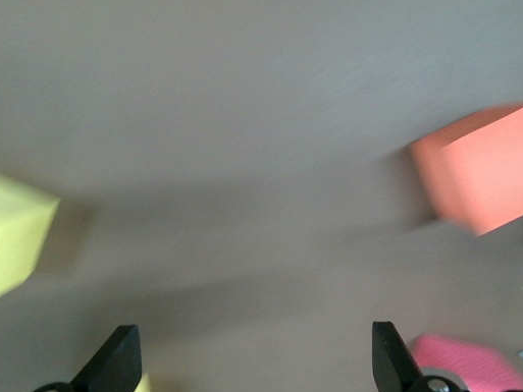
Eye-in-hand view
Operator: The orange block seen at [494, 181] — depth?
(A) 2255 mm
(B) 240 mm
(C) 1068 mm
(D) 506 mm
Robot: (B)
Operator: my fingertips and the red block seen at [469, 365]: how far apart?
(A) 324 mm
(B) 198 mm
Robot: (B)
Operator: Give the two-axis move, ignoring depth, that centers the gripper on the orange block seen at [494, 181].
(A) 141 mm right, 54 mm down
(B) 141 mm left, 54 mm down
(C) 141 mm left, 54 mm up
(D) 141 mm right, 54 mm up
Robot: (D)
